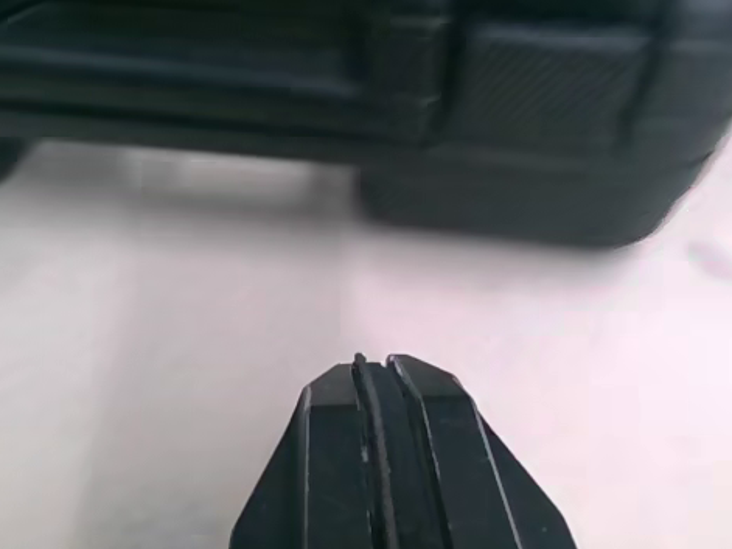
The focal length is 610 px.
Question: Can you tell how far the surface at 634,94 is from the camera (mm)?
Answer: Roughly 98 millimetres

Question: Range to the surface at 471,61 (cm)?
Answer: Roughly 9.6 centimetres

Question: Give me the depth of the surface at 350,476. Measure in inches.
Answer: Roughly 2.5 inches

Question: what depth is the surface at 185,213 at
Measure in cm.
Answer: Roughly 13.0 centimetres

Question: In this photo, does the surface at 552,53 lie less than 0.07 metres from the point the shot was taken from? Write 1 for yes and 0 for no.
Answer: 0

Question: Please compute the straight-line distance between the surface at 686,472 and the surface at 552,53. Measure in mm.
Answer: Roughly 71 millimetres

